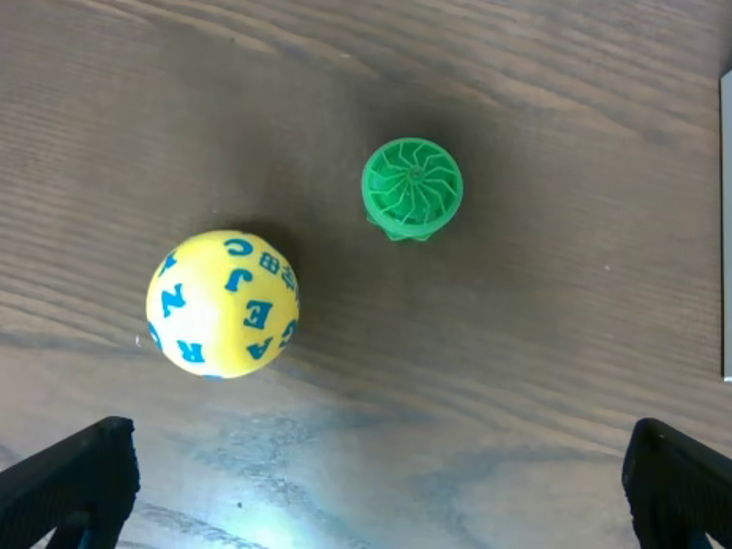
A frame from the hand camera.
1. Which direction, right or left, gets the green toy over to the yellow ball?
Left
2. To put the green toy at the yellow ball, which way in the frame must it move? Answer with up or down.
Down
